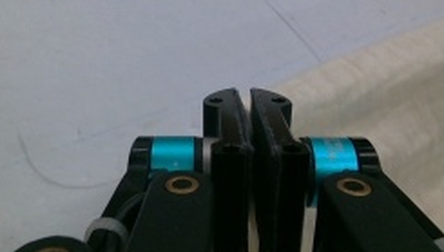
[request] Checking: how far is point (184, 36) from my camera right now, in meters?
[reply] 0.204 meters
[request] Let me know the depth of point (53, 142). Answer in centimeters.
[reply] 15.8 centimeters
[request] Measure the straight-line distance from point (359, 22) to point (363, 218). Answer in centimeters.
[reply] 18.5 centimeters
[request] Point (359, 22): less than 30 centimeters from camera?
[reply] yes
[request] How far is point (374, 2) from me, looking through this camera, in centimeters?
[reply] 23.7 centimeters
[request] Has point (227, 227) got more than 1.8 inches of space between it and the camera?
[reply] yes
